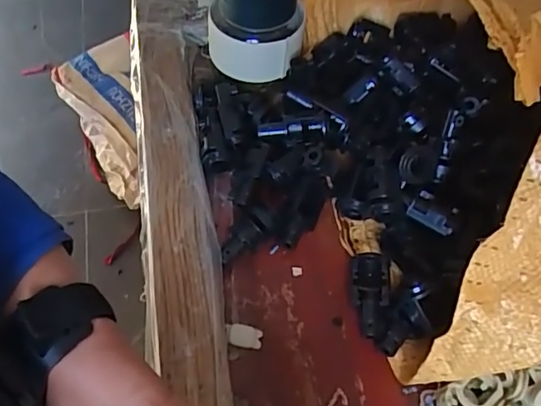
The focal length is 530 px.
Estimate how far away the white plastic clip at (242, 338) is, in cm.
34.4
